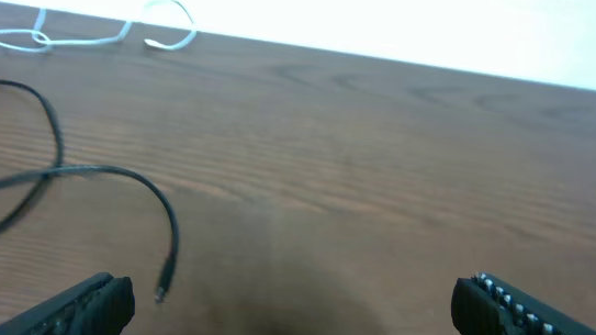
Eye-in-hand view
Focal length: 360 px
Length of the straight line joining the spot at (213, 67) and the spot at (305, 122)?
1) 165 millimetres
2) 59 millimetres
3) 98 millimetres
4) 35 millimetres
1) 165 millimetres
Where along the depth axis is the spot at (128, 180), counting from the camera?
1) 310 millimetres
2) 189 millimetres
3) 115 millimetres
1) 310 millimetres
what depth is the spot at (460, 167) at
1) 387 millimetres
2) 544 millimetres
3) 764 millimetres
1) 387 millimetres
